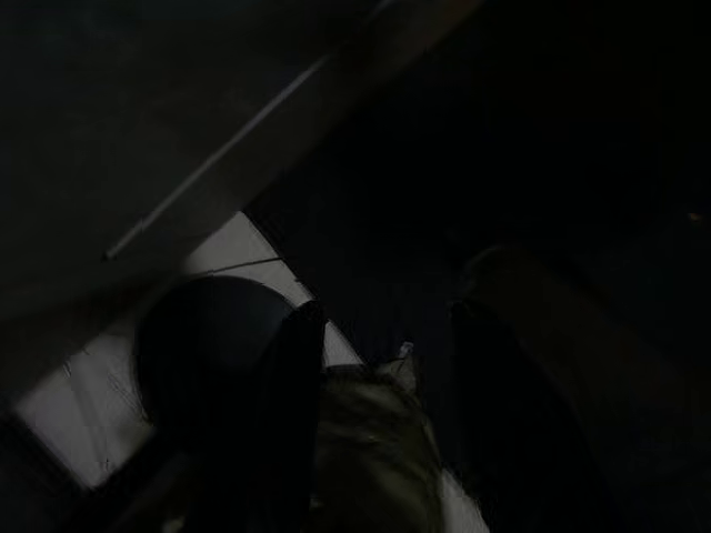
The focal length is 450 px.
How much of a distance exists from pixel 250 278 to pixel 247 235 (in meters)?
0.073

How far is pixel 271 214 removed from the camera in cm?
74.0

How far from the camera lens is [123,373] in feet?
2.562

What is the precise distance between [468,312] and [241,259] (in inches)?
25.49

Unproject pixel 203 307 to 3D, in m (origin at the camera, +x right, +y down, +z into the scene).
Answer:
(-0.253, 0.070, 0.745)

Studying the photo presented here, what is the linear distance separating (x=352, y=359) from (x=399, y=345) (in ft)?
0.259

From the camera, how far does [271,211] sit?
736mm

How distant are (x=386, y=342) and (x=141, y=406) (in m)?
0.439

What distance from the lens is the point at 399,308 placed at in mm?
737

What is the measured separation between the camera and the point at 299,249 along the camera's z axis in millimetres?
758

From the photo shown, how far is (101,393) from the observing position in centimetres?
78.3

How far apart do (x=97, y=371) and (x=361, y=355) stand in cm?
45.6

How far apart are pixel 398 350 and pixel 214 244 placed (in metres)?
0.335

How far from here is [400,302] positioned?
2.418 ft

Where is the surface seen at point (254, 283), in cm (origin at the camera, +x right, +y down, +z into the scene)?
(-16.4, 3.1, 72.5)

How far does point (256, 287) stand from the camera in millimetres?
723

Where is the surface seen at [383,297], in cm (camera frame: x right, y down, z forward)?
(4.2, 5.3, 74.1)

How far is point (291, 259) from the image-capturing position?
2.501 ft
